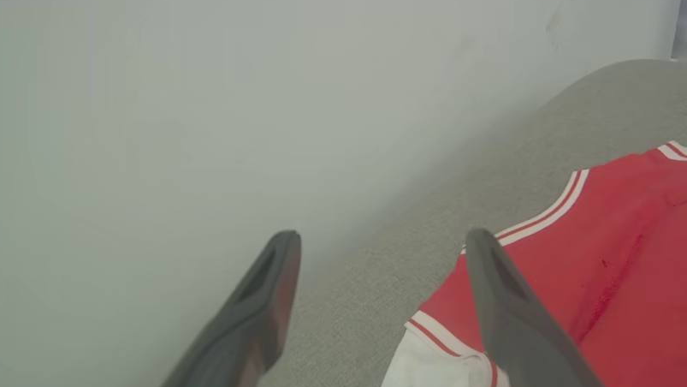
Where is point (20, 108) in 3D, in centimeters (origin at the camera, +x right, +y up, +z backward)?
(-26.9, 7.1, -37.8)

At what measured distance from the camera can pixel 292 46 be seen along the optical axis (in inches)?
18.74

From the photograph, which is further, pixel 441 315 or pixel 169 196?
pixel 169 196

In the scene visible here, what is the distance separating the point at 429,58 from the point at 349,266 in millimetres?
323

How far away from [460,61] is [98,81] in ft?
1.475

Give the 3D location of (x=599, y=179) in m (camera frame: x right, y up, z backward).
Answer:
(0.244, 0.015, -0.373)

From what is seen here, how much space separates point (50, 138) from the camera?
0.396 meters

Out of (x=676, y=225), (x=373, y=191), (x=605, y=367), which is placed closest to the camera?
(x=605, y=367)

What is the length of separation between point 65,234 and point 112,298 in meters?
0.086

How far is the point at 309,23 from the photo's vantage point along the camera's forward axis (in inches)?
18.79

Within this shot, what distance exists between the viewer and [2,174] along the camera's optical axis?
1.269 feet

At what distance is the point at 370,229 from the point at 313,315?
0.253 metres

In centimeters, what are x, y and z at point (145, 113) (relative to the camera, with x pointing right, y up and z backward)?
(-18.7, 7.7, -42.7)

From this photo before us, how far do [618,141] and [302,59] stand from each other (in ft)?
1.222

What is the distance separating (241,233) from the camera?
20.50 inches

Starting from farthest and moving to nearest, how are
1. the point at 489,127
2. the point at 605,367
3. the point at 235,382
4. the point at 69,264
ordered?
the point at 489,127 → the point at 69,264 → the point at 605,367 → the point at 235,382

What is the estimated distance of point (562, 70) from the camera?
73.9 cm

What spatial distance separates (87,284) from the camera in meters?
0.453

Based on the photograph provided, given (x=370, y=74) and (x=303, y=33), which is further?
(x=370, y=74)

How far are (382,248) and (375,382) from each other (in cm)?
15.3

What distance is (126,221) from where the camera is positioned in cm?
45.1

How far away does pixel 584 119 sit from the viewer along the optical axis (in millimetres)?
509

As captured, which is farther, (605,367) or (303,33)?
(303,33)
